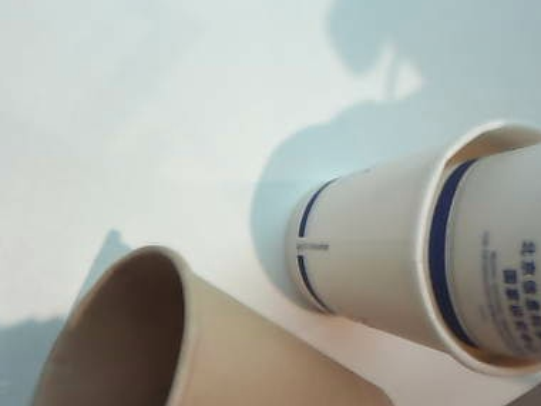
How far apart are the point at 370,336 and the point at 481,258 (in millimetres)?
119

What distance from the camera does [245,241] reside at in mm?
233

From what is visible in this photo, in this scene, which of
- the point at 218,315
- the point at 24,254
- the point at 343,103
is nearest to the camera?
the point at 218,315

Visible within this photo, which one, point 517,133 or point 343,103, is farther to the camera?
point 343,103

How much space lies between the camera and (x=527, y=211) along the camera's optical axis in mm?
143

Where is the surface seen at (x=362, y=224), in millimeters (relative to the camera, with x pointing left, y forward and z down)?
(-27, 190, 6)

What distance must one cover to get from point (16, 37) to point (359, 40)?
128 mm

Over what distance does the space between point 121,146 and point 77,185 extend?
0.019m

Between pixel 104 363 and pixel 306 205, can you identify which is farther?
pixel 306 205

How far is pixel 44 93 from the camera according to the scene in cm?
20.2

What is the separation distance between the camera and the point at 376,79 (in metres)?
0.264

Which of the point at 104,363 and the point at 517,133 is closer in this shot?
the point at 517,133

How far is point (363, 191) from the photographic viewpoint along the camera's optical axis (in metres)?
0.199

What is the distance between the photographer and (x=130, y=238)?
0.697ft

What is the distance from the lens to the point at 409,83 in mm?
273

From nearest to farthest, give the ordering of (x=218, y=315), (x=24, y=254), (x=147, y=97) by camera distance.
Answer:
(x=218, y=315) → (x=24, y=254) → (x=147, y=97)

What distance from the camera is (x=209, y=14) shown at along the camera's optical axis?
229mm

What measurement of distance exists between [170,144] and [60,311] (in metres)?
0.064

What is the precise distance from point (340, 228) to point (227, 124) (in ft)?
0.194

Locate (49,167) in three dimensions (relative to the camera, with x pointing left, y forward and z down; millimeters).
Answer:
(67, 201, -11)

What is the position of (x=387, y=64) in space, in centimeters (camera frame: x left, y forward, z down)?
(-4.8, 26.7, -5.7)

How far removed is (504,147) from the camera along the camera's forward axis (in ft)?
0.588

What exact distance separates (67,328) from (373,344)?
12.2 cm
